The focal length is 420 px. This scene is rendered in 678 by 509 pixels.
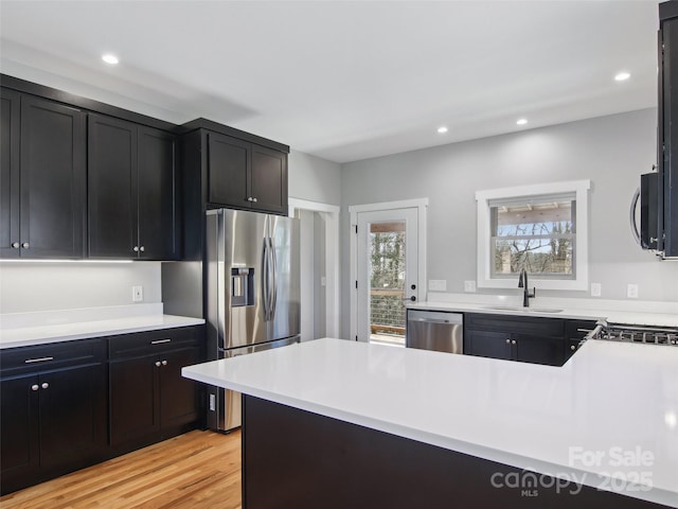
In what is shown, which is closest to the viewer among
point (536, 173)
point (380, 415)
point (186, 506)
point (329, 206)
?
point (380, 415)

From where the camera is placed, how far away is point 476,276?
4316mm

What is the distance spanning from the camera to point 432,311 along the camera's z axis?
390 cm

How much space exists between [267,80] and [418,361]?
7.59 ft

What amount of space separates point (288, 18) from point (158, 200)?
1.81m

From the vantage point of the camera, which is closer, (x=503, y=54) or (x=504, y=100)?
(x=503, y=54)

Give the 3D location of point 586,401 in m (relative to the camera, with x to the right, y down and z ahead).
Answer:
(0.70, 0.41, 1.18)

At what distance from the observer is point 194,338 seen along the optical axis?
128 inches

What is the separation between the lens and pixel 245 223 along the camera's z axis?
11.1ft

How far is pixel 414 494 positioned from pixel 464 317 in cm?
270

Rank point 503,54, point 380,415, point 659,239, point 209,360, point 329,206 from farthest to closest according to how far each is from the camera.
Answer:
point 329,206 → point 209,360 → point 503,54 → point 659,239 → point 380,415

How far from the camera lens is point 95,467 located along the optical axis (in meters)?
2.67

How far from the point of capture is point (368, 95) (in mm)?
3328

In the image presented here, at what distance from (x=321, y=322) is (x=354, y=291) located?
0.81 meters

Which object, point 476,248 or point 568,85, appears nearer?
point 568,85

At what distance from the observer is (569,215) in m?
3.92

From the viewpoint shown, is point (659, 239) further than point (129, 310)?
No

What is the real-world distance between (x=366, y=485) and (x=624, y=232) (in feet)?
11.3

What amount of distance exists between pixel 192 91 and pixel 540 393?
10.2 feet

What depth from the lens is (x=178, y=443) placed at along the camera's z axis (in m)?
3.04

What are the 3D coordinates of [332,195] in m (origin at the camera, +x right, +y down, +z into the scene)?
(-0.09, -0.74, 5.29)

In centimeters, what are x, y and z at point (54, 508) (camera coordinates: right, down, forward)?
(-150, 134, 220)

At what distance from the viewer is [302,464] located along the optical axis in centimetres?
142
